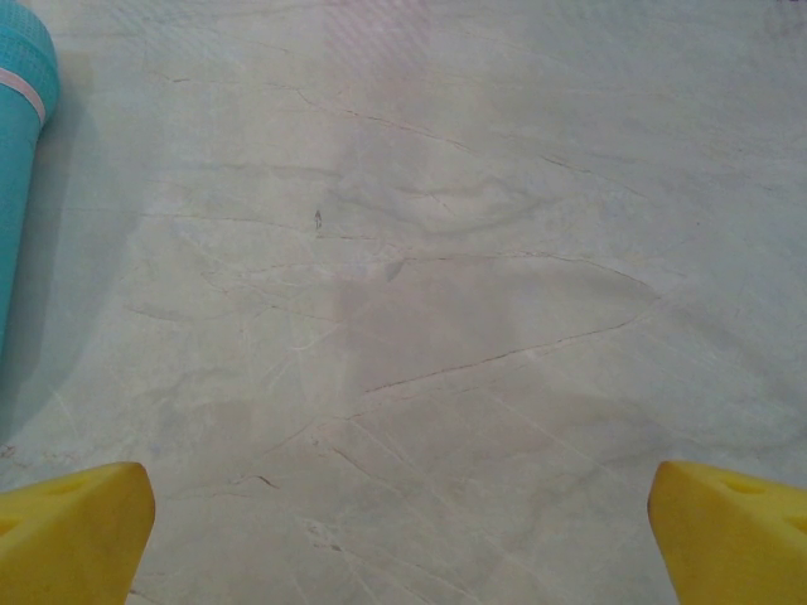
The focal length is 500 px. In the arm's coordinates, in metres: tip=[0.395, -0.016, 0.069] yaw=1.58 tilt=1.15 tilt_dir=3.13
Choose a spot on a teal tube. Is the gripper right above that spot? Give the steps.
Teal tube: at (29, 74)
Going straight down, the gripper lands at: (390, 556)
Gap right in the picture ≈ -0.159 m
Gap up in the picture ≈ 0.183 m
Picture right, in the arm's axes = (cos(yaw), sin(yaw)) = (cos(1.58), sin(1.58)) = (-0.009, 1.000)
Picture up, in the arm's axes = (-sin(yaw), cos(yaw)) = (-1.000, -0.009)
Move = gap right × picture right + gap up × picture up = -0.159 × (-0.009, 1.000) + 0.183 × (-1.000, -0.009) = (-0.182, -0.161) m
Target = tip + move = (0.395, -0.016) + (-0.182, -0.161) = (0.213, -0.177) m
Distance to move = √((-0.182)² + (-0.161)²) = 0.243 m
Lined up (within 0.02 m)? 0.243 ≥ 0.02, so no
